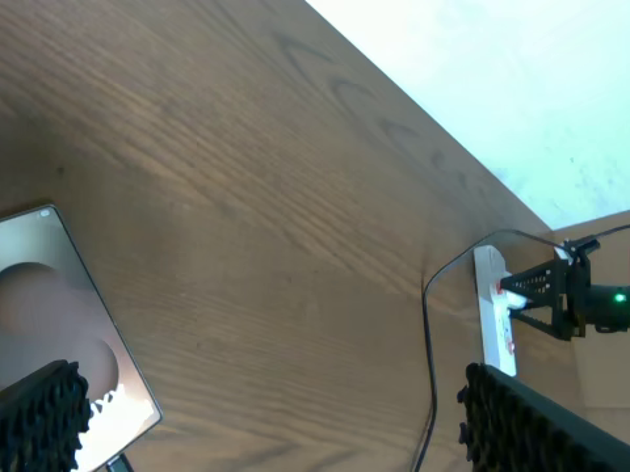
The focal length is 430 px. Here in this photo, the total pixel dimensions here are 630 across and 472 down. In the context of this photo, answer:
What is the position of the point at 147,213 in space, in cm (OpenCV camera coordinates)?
(-13.1, -1.8, 32.4)

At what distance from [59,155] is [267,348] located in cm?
22.6

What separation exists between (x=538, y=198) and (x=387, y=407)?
2.398ft

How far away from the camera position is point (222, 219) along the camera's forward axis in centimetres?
37.6

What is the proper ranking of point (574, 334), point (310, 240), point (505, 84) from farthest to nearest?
point (505, 84), point (574, 334), point (310, 240)

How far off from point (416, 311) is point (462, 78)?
0.385 meters

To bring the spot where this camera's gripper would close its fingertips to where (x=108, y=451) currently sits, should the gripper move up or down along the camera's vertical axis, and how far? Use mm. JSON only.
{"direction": "down", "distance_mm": 100}

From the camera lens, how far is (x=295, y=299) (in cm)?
41.5

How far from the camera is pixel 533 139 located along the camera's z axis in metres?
0.820

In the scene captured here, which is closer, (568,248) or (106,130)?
(106,130)

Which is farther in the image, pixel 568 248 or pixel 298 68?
pixel 568 248

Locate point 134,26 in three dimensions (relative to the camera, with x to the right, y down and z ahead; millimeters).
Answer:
(-157, -182, 358)

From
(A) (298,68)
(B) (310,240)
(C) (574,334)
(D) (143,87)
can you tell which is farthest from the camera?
(C) (574,334)

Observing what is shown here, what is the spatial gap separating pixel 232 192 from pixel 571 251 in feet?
1.643

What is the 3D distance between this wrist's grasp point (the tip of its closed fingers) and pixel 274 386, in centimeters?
29.4

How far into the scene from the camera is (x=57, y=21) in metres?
0.308

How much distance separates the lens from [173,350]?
0.311m

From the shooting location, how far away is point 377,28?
61.0cm

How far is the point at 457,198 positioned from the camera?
2.472 feet

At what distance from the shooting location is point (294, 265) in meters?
0.426

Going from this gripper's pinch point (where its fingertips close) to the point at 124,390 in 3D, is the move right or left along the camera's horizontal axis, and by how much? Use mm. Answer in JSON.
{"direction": "left", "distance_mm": 117}

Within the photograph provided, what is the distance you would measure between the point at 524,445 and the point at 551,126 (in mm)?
831

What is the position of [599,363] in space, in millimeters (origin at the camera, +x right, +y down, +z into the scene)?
(605, 274, 948)

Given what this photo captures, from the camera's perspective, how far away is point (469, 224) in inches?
29.94

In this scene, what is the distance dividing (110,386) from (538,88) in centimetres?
74.0

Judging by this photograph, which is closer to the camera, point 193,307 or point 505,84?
point 193,307

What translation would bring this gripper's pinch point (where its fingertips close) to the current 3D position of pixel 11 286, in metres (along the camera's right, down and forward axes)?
(-0.172, -0.004, 0.144)
